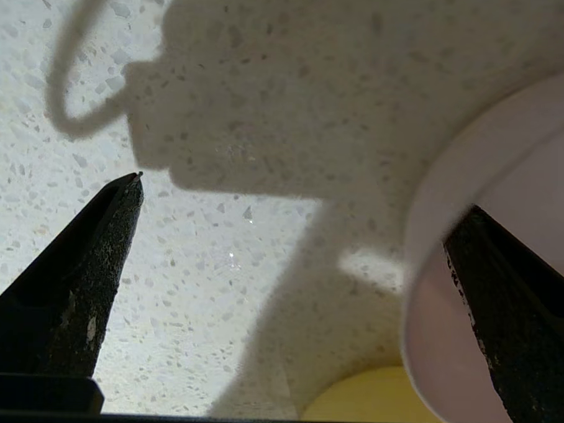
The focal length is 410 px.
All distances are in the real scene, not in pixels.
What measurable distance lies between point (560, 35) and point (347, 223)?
0.274ft

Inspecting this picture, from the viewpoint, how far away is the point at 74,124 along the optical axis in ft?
0.436

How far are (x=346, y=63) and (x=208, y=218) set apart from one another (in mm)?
71

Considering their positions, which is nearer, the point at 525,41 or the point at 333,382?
the point at 525,41

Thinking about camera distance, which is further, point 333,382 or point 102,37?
point 333,382

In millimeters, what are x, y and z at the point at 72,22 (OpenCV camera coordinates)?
(-64, -59, 120)

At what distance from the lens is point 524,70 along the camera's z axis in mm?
127

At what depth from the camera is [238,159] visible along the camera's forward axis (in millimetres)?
140

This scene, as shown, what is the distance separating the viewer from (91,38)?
0.122m

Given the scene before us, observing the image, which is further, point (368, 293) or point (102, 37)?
point (368, 293)

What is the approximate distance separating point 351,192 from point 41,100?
109 mm

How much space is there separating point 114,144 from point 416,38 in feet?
0.336

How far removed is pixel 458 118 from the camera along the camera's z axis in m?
0.134

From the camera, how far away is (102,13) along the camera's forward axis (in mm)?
120

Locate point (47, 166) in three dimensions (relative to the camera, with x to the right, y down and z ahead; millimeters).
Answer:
(-84, -16, 139)

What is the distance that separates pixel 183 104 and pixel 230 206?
39 mm

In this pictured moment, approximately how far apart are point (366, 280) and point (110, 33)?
12.5cm

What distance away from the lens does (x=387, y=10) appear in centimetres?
12.0

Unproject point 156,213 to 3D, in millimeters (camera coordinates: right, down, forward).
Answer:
(-47, 1, 148)

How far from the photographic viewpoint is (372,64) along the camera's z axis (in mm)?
127

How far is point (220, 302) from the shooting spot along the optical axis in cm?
16.7
